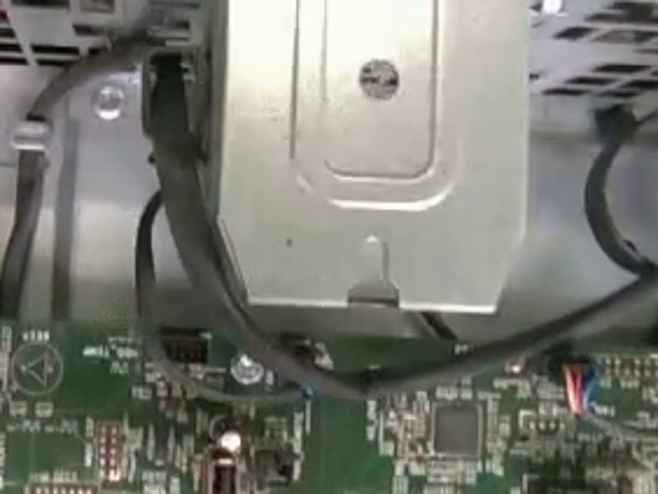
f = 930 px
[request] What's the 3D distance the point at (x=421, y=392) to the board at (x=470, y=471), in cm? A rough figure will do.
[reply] 2 cm
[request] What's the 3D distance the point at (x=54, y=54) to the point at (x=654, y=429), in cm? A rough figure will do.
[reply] 17 cm
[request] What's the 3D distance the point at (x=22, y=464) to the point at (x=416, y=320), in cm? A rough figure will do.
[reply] 10 cm
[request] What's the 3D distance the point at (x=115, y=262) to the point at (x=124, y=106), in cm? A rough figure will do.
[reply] 4 cm
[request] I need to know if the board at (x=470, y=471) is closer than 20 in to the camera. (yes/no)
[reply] Yes
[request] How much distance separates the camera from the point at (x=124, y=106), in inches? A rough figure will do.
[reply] 9 in
